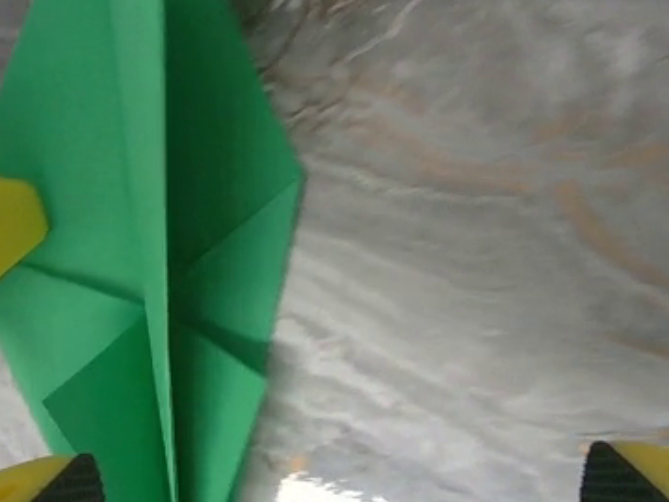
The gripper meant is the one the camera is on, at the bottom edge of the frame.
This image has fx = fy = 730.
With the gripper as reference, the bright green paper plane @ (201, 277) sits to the left.
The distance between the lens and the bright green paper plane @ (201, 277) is 18 cm.
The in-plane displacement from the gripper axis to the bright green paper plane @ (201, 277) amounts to 3 cm to the left and 2 cm down.
